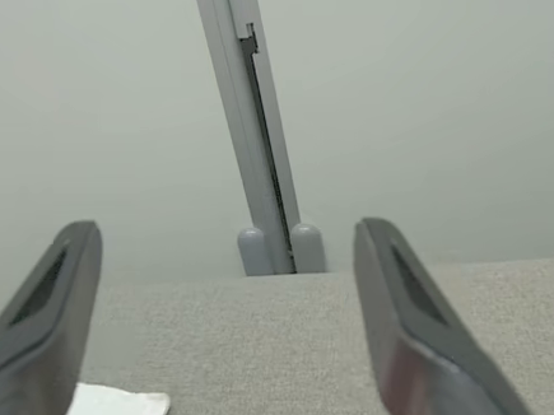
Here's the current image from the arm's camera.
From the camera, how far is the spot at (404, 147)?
Seen from the camera, the spot at (404, 147) lies at a depth of 72.3 centimeters.
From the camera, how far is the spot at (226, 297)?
Seen from the camera, the spot at (226, 297) lies at a depth of 46.8 centimeters.
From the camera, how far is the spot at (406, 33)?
Seen from the camera, the spot at (406, 33) lies at a depth of 66.6 centimeters.
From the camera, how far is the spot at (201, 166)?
Seen from the camera, the spot at (201, 166) lies at a depth of 77.4 centimeters.
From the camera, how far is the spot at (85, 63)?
Seen from the camera, the spot at (85, 63) lies at a depth of 73.5 centimeters.
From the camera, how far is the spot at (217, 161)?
Seen from the camera, the spot at (217, 161) lies at a depth of 76.9 centimeters.
